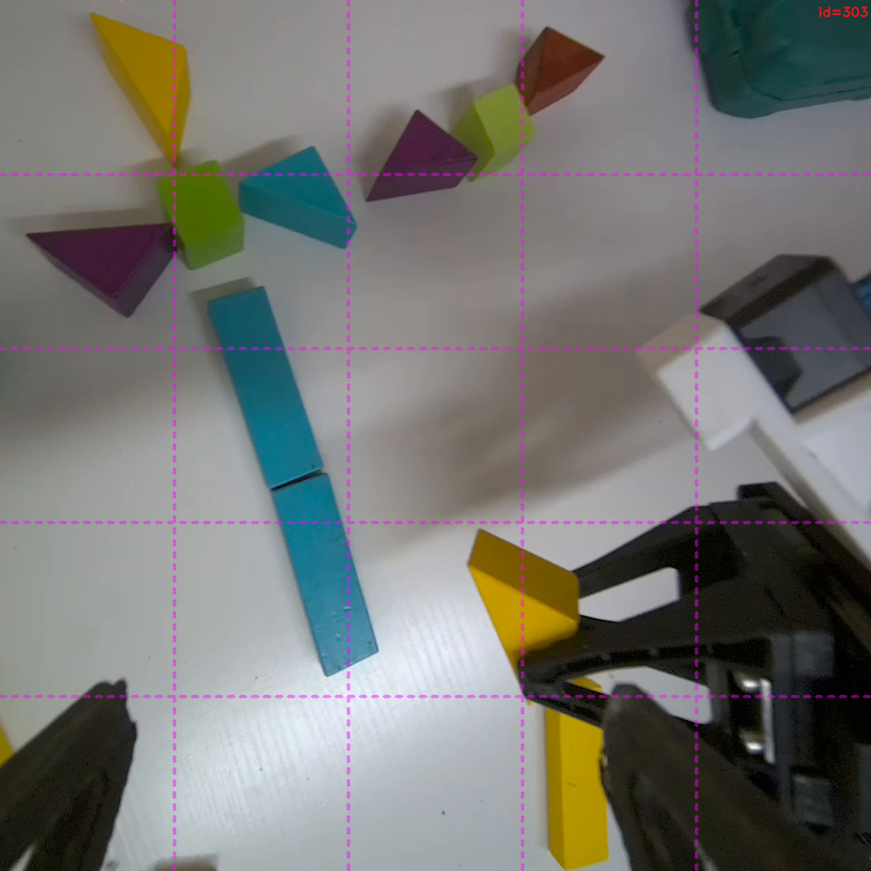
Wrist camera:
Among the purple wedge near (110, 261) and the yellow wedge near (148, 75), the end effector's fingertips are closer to the purple wedge.
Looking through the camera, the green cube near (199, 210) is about 219 mm away.
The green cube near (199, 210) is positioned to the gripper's left.
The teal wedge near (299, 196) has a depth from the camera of 232 mm.
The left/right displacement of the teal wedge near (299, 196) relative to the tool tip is 33 mm left.
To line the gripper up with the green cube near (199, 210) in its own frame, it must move 73 mm up.
